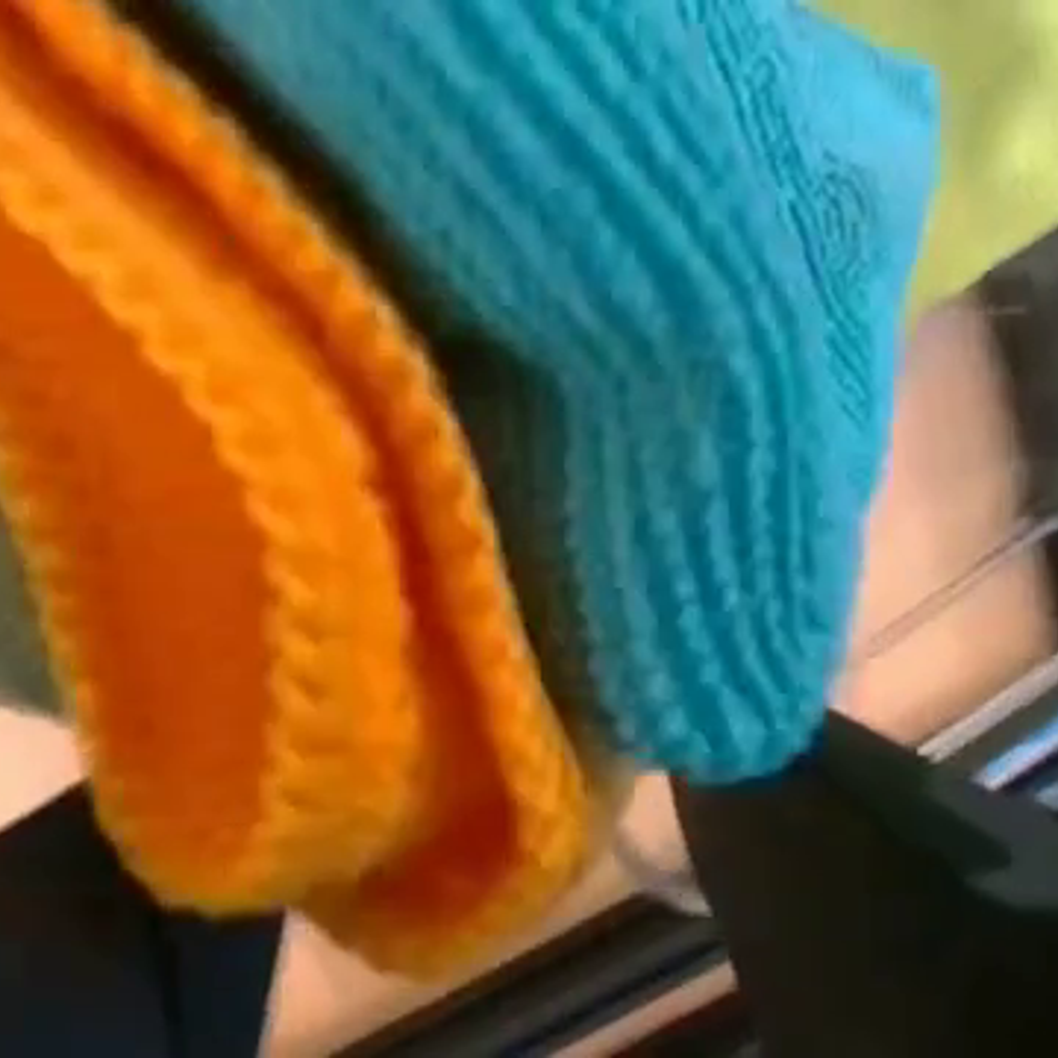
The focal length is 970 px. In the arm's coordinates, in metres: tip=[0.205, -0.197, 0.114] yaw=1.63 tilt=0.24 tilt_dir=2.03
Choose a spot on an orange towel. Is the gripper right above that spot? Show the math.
Orange towel: pixel (168, 351)
Where the gripper would land: (327, 471)
Offset right in the image ≈ -0.034 m
Offset up in the image ≈ 0.042 m
Image right, in the arm's axes = (cos(yaw), sin(yaw)) = (cos(1.63), sin(1.63)) = (-0.059, 0.998)
Image up, in the arm's axes = (-sin(yaw), cos(yaw)) = (-0.998, -0.059)
Move = offset right × image right + offset up × image up = -0.034 × (-0.059, 0.998) + 0.042 × (-0.998, -0.059) = (-0.040, -0.036) m
Target = tip + move = (0.205, -0.197) + (-0.040, -0.036) = (0.165, -0.233) m
Length of the move = √((-0.040)² + (-0.036)²) = 0.054 m
Lined up (within 0.02 m)? 0.054 ≥ 0.02, so no
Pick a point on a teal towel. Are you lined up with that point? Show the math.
Teal towel: pixel (639, 166)
Where the gripper would land: (327, 471)
Offset right in the image ≈ -0.005 m (measured in the arm's xy plane; from this camera angle, the point appears right of the landing spot)
Offset up in the image ≈ 0.052 m
Image right, in the arm's axes = (cos(yaw), sin(yaw)) = (cos(1.63), sin(1.63)) = (-0.059, 0.998)
Image up, in the arm's axes = (-sin(yaw), cos(yaw)) = (-0.998, -0.059)
Move = offset right × image right + offset up × image up = -0.005 × (-0.059, 0.998) + 0.052 × (-0.998, -0.059) = (-0.052, -0.008) m
Target = tip + move = (0.205, -0.197) + (-0.052, -0.008) = (0.153, -0.205) m
Length of the move = √((-0.052)² + (-0.008)²) = 0.053 m
Lined up (within 0.02 m)? 0.053 ≥ 0.02, so no
